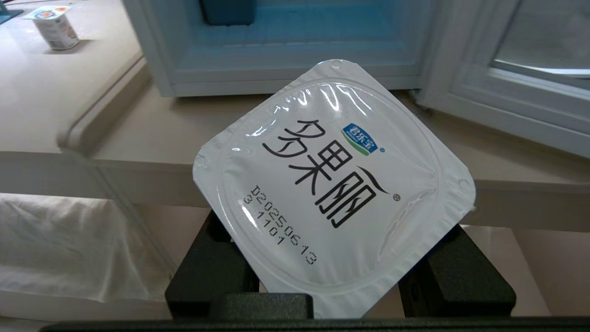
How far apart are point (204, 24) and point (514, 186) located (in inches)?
18.99

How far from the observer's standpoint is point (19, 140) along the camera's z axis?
383mm

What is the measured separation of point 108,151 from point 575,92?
1.709ft

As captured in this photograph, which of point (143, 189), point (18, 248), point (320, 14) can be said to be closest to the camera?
point (143, 189)

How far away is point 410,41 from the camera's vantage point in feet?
1.276

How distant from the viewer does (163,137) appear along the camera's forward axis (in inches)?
15.05

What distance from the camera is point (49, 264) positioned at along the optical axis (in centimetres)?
77.2

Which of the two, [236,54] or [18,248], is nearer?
[236,54]

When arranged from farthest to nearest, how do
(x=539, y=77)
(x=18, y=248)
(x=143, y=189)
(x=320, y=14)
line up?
(x=18, y=248) > (x=320, y=14) > (x=143, y=189) > (x=539, y=77)

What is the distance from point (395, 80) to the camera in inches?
15.90

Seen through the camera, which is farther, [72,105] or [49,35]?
[49,35]

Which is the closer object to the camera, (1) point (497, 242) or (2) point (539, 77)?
(2) point (539, 77)

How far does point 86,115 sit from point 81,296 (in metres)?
0.614

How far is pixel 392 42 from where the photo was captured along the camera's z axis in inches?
16.71

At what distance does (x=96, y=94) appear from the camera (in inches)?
15.89

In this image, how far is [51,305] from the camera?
0.877 meters

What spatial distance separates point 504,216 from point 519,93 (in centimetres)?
14.6

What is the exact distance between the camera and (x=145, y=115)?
41.6cm

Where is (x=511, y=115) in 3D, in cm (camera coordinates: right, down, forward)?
(23.4, -5.7, 32.4)

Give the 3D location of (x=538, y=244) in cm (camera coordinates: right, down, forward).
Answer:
(59.5, 19.1, 73.1)

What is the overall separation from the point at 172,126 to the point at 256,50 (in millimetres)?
157

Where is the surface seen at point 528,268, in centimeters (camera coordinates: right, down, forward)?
(59.2, 26.0, 76.0)

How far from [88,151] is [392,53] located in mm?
409
